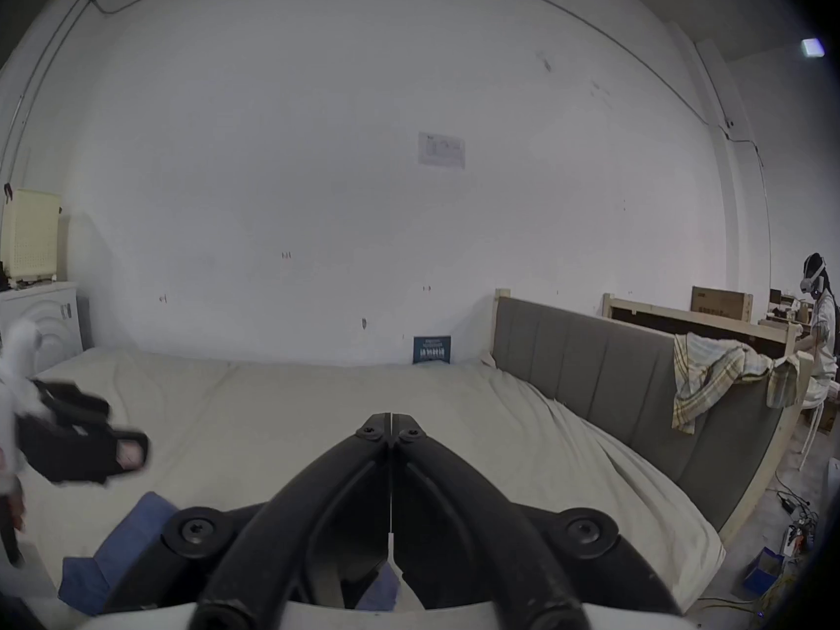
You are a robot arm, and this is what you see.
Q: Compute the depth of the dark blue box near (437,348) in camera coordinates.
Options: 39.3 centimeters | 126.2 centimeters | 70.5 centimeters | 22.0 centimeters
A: 126.2 centimeters
